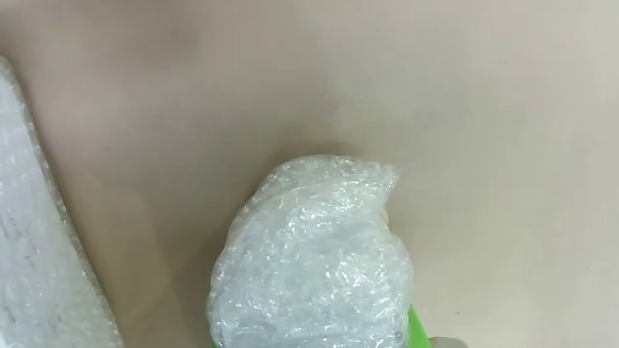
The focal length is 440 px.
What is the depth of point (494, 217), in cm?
19.0
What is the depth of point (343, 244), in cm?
11.0
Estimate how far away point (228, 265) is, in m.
0.111
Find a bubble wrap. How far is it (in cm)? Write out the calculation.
Pixel: (310, 299)
Edge pixels: (208, 308), (406, 315)
Size in pixels = sqrt((406 - 208)^2 + (315 - 308)^2) = 198 px
True size ≈ 5.1 cm
Depth = focal length * true size / size in pixels = 440 * 5.1 / 198 = 11.3 cm
